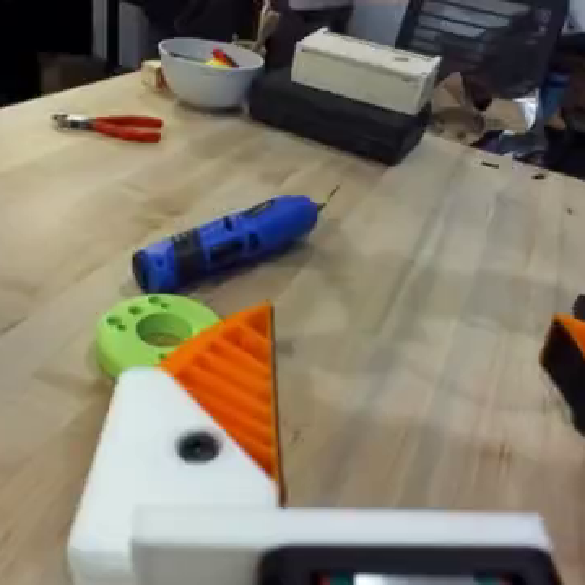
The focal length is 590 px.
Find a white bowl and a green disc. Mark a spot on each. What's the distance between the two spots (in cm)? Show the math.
White bowl: at (207, 86), depth ~ 82.2 cm
Green disc: at (145, 325), depth ~ 41.6 cm
Offset across the image ~ 31.3 cm
Depth offset = 82.2 - 41.6 = 40.6 cm
Straight-line distance = sqrt(offset across the image**2 + depth offset**2) = sqrt(31.3**2 + 40.6**2) = 51.3 cm
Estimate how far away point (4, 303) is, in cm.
43.3
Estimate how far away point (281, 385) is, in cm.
40.9
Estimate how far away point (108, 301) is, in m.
0.46
